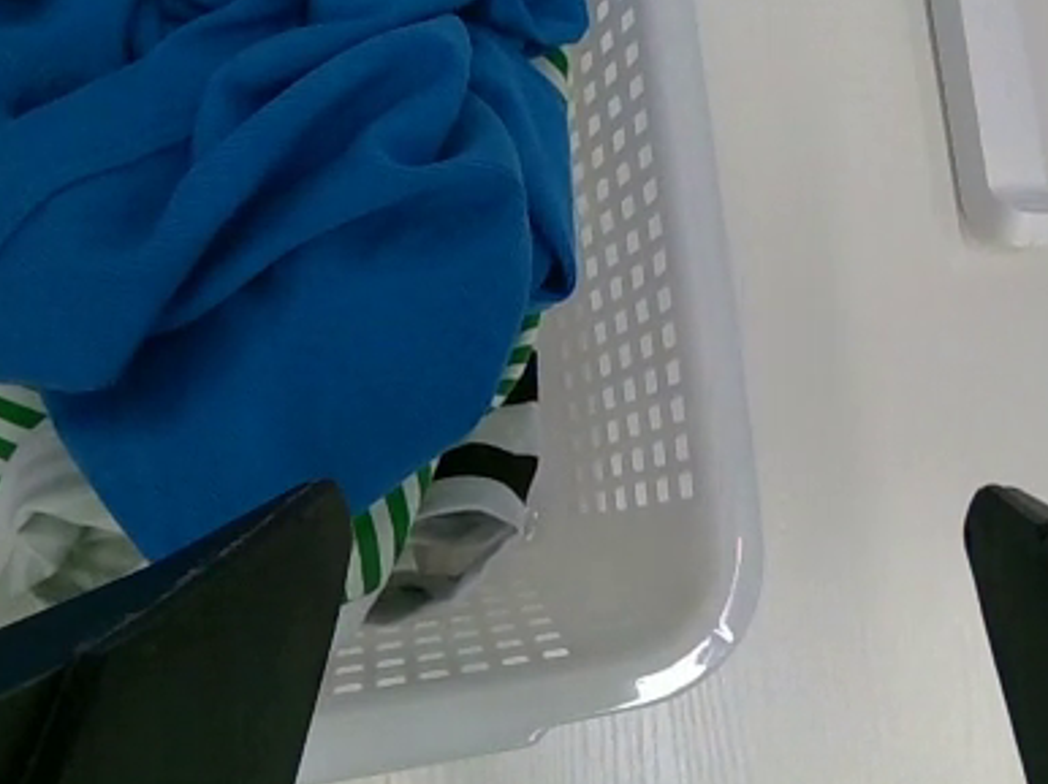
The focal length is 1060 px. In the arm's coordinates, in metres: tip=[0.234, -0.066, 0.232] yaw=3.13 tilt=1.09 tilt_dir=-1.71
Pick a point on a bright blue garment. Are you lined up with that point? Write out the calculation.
Bright blue garment: pixel (221, 107)
Going straight down, the gripper lands at: (513, 557)
Gap right in the picture ≈ -0.080 m
Gap up in the picture ≈ 0.091 m
Picture right, in the arm's axes = (cos(yaw), sin(yaw)) = (cos(3.13), sin(3.13)) = (-1.000, 0.012)
Picture up, in the arm's axes = (-sin(yaw), cos(yaw)) = (-0.012, -1.000)
Move = gap right · picture right + gap up · picture up = -0.080 · (-1.000, 0.012) + 0.091 · (-0.012, -1.000) = (0.079, -0.092) m
Target = tip + move = (0.234, -0.066) + (0.079, -0.092) = (0.313, -0.158) m
Length of the move = √(0.079² + (-0.092)²) = 0.121 m
Lined up (within 0.02 m)? 0.121 ≥ 0.02, so no
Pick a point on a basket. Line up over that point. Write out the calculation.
Basket: pixel (625, 592)
Going straight down, the gripper lands at: (513, 557)
Gap right in the picture ≈ 0.026 m
Gap up in the picture ≈ -0.010 m
Picture right, in the arm's axes = (cos(yaw), sin(yaw)) = (cos(3.13), sin(3.13)) = (-1.000, 0.012)
Picture up, in the arm's axes = (-sin(yaw), cos(yaw)) = (-0.012, -1.000)
Move = gap right · picture right + gap up · picture up = 0.026 · (-1.000, 0.012) + (-0.010) · (-0.012, -1.000) = (-0.026, 0.010) m
Target = tip + move = (0.234, -0.066) + (-0.026, 0.010) = (0.208, -0.056) m
Length of the move = √((-0.026)² + 0.010²) = 0.028 m
Already lined up (within 0.02 m)? 0.028 ≥ 0.02, so no
